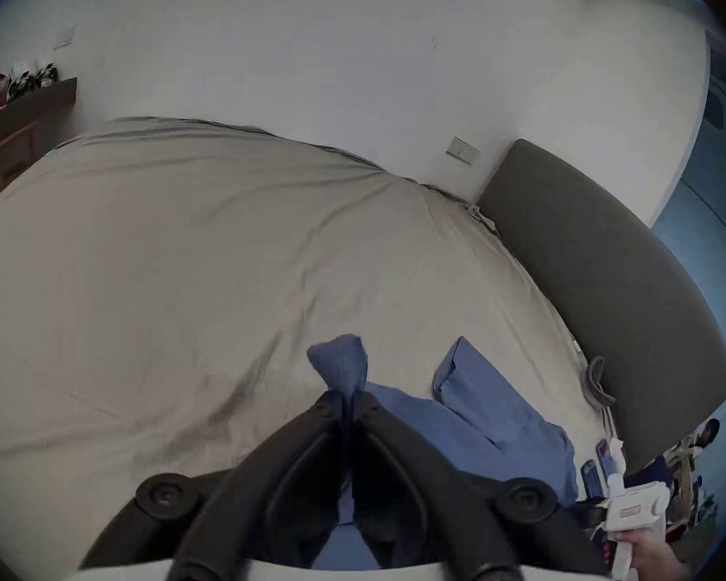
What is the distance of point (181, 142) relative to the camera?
0.599 meters

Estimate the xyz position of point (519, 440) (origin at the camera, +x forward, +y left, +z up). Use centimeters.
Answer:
(33.7, -27.2, -25.8)

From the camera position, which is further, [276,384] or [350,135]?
[350,135]

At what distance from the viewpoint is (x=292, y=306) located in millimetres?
364

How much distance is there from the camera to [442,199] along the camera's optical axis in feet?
3.813

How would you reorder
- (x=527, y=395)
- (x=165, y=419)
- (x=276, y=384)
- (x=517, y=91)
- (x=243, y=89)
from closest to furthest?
1. (x=165, y=419)
2. (x=276, y=384)
3. (x=527, y=395)
4. (x=243, y=89)
5. (x=517, y=91)

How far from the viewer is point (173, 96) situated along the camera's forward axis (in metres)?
0.660

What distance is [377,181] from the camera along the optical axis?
3.099 feet

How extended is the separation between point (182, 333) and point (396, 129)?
114.7cm

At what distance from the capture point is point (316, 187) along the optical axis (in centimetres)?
68.3

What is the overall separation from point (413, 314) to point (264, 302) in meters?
0.263

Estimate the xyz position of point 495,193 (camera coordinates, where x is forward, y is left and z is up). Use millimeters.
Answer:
(1200, -721, 519)

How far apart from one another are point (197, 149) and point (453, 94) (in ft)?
3.536

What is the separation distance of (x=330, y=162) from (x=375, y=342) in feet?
2.562

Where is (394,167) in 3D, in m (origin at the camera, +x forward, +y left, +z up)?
(1.146, -0.158, 0.600)

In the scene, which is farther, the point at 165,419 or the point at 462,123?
the point at 462,123

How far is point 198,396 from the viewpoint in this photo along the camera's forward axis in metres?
0.221

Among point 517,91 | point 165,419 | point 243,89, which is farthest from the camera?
point 517,91

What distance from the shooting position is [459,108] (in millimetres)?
944

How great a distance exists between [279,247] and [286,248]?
0.042 feet

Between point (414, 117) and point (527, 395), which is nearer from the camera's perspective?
point (527, 395)

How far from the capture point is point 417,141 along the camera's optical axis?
105.9 cm

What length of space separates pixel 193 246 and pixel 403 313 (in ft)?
1.264
